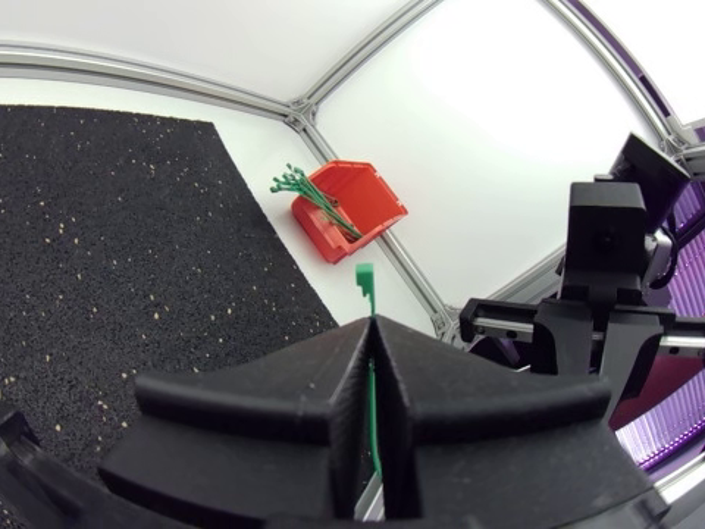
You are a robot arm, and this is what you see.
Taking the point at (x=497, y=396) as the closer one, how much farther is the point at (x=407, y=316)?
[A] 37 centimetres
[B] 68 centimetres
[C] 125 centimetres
[B]
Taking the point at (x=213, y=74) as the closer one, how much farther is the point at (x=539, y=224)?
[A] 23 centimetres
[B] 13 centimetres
[B]
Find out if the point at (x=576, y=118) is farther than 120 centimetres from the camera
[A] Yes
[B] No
[B]
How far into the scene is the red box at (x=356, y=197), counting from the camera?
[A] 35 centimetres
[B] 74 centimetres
[B]
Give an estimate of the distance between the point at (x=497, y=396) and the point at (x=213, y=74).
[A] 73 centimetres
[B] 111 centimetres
[A]
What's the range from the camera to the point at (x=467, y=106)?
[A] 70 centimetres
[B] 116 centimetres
[A]
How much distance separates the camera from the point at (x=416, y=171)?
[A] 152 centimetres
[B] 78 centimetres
[B]
